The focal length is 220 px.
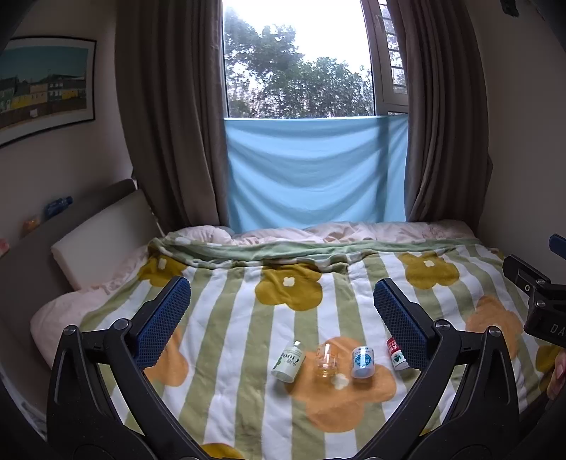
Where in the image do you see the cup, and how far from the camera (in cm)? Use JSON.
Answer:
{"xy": [327, 360], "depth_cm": 45.9}

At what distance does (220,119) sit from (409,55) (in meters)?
1.064

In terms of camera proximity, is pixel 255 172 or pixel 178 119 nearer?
pixel 178 119

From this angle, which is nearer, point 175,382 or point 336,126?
point 175,382

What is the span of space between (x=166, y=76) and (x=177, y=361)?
1227mm

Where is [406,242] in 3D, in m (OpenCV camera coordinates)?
(0.628, 0.101, 0.985)

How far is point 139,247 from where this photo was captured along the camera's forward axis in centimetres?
98.7

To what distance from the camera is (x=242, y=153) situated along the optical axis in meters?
1.132

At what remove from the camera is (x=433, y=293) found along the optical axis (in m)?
0.626

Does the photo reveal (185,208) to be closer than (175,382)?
No

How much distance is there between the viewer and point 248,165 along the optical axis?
3.785 ft

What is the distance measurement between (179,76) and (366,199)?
4.026ft

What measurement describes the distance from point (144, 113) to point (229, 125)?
1.628ft

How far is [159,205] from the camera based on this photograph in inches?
42.58

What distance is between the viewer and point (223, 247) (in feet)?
3.076

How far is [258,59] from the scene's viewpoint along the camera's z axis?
100.7cm

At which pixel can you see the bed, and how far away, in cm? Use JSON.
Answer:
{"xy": [226, 389], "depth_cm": 44.0}

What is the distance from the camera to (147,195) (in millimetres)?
1071

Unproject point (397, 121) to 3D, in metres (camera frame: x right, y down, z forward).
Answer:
(0.646, -0.572, 1.030)
